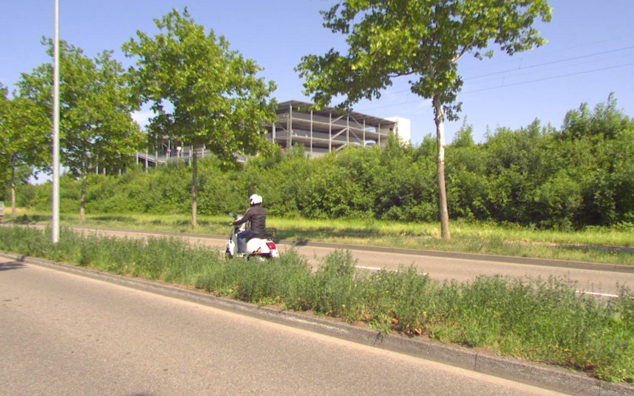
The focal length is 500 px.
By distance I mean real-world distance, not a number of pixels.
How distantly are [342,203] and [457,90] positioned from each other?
16.9 m

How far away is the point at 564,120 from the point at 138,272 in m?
27.4

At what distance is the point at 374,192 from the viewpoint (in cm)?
3250

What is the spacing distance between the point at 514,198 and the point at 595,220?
403 centimetres

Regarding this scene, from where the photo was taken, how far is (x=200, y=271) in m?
8.49

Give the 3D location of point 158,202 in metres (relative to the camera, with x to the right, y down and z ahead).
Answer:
(-16.80, 0.50, 54.76)

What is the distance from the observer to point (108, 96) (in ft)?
117

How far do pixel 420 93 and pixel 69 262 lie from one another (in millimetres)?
11124

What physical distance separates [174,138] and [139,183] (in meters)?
39.2

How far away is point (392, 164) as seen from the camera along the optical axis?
110 ft

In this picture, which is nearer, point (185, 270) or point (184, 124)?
point (185, 270)

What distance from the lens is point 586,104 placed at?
2825 centimetres

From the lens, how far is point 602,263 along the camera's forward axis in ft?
35.1

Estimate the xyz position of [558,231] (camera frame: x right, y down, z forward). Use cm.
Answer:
(1036, 138, 2073)

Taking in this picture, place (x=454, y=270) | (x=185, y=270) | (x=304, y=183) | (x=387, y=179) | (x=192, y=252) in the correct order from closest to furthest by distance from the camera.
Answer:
(x=185, y=270)
(x=192, y=252)
(x=454, y=270)
(x=387, y=179)
(x=304, y=183)

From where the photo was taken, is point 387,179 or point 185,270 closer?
point 185,270

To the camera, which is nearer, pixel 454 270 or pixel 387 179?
pixel 454 270

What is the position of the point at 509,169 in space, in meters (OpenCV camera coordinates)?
(10.31, -1.48, 26.12)

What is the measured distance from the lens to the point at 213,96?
83.0 ft

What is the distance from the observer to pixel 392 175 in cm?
3363

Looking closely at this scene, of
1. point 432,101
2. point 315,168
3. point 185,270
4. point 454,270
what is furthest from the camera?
point 315,168

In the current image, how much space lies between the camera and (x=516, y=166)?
89.9 ft

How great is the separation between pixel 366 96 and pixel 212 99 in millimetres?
8447
